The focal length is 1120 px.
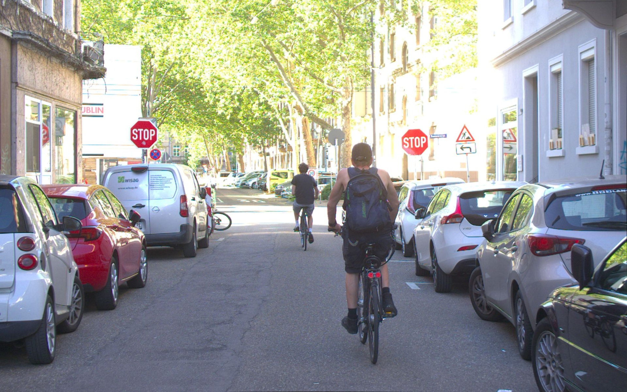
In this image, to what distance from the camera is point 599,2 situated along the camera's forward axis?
19.4 m

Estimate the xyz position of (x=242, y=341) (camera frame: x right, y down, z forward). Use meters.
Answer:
(-0.61, 1.32, 10.00)

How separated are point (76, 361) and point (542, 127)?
20.0m

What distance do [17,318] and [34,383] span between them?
642mm

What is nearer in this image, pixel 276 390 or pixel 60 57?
pixel 276 390

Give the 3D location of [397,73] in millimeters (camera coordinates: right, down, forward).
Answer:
(5584, -7620, 72283)

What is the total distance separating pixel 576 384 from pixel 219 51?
55.4 meters

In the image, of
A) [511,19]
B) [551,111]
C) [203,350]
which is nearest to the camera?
[203,350]

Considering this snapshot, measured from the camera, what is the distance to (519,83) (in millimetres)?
29188

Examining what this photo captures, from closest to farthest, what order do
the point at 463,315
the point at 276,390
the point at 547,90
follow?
1. the point at 276,390
2. the point at 463,315
3. the point at 547,90

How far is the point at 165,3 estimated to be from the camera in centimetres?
6082

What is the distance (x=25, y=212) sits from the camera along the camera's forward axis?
8.99m

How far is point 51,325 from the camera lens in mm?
8851

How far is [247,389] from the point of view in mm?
7804

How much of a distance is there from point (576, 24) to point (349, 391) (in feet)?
54.5

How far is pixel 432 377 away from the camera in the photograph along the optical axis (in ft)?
27.5

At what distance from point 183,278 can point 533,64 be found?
13.8 m

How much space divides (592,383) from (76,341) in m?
4.87

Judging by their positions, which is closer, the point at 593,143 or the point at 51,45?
the point at 593,143

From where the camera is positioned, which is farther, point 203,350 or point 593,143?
point 593,143

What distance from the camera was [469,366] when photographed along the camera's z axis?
9.11 m

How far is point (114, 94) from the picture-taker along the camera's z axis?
206 ft

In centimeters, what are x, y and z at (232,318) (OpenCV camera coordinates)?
(-82, 131, 1165)
